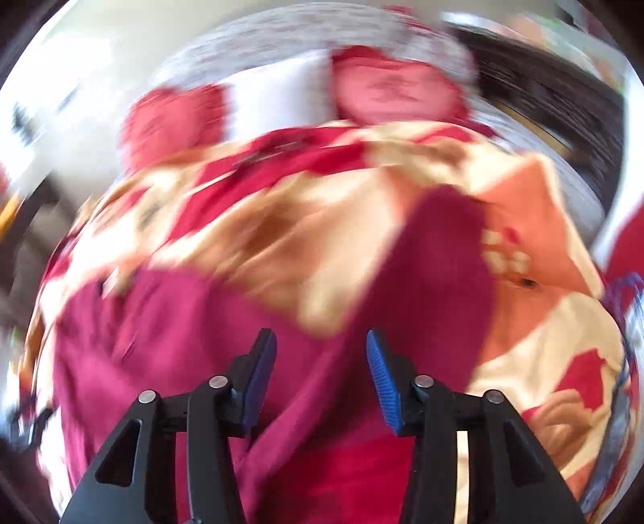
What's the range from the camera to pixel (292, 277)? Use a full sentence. From the lens, pixel (292, 277) is about 19.5 centimetres away.
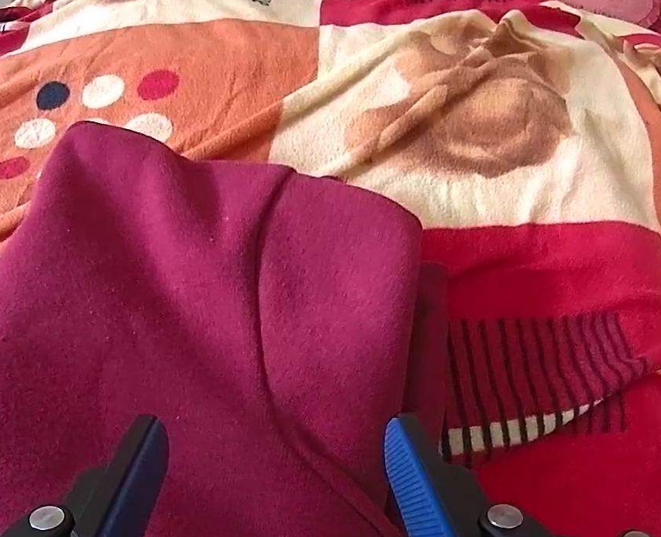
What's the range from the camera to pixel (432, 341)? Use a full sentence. From the lens, pixel (432, 341) is about 18.7 centimetres away.
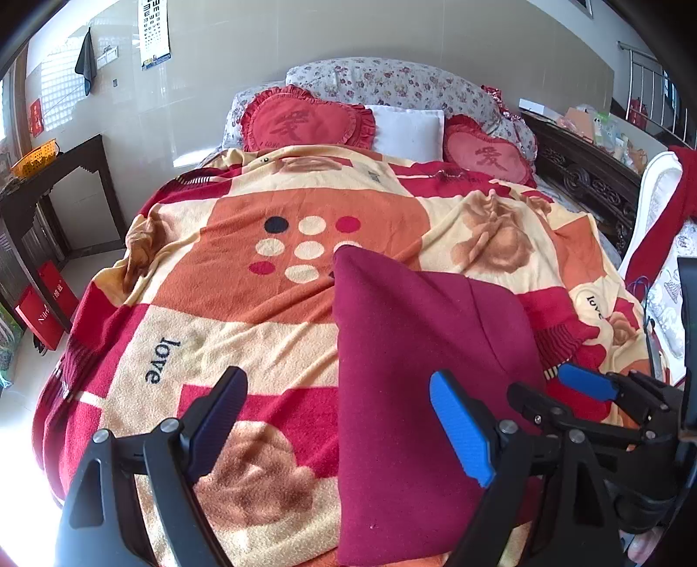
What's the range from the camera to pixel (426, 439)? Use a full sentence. From the lens, pixel (426, 439) is about 14.1 centimetres away.
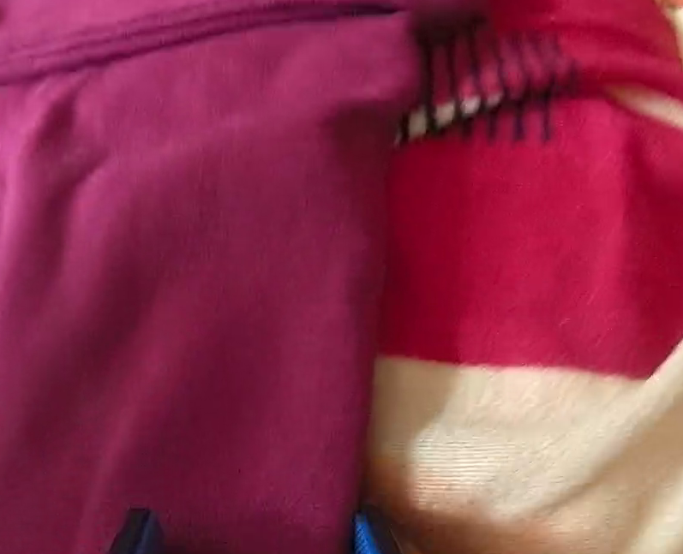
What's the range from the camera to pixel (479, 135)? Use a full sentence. From the lens, pixel (479, 135) is about 17.3 centimetres away.
